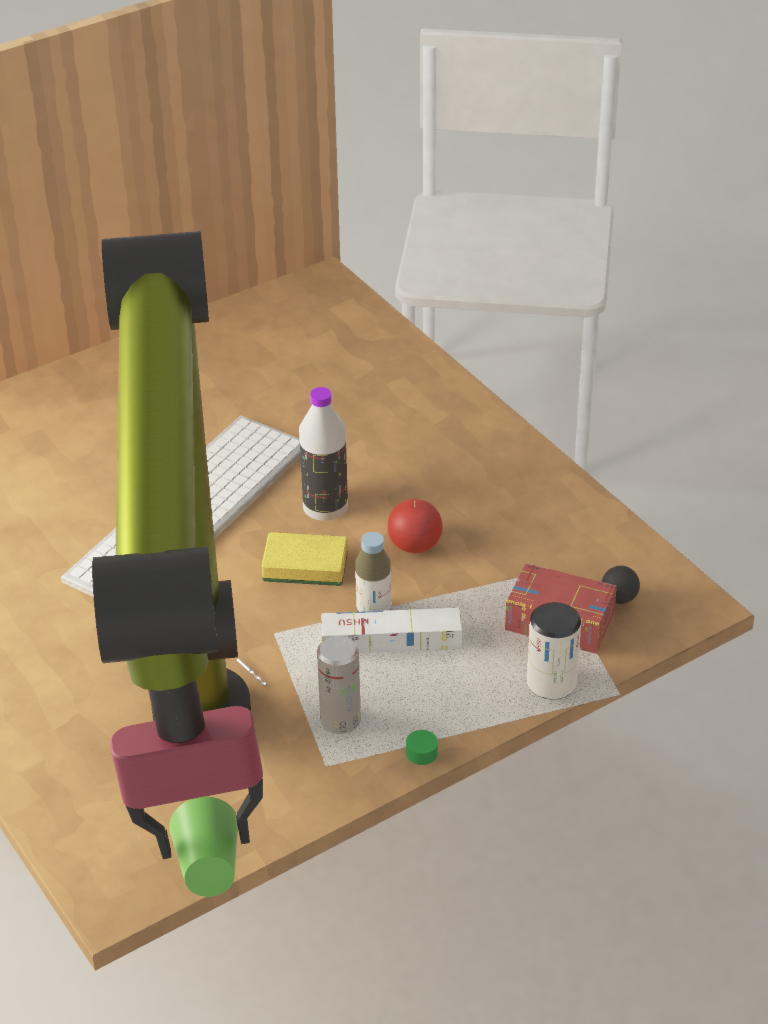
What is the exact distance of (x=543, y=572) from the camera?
2689 millimetres

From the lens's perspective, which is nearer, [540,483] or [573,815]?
[540,483]

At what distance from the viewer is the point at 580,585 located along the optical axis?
2668 millimetres

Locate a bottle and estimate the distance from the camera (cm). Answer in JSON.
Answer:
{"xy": [373, 575], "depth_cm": 263.2}

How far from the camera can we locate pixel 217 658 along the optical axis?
2451 millimetres

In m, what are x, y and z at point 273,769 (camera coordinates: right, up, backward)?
(-0.141, -0.329, -2.496)

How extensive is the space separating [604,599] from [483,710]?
0.766 ft

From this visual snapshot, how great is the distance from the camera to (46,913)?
3430 mm

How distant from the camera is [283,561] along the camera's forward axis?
2.75m

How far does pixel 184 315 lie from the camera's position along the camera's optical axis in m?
2.04

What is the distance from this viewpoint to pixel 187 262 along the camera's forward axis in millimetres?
2063

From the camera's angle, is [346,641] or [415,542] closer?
[346,641]

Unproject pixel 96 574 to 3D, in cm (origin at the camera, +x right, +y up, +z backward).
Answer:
(-26.0, -5.6, -176.6)

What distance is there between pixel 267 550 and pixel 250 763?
91.6 cm

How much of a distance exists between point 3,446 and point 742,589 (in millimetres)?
1699

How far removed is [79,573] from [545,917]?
1148 millimetres

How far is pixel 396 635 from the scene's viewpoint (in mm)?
2632
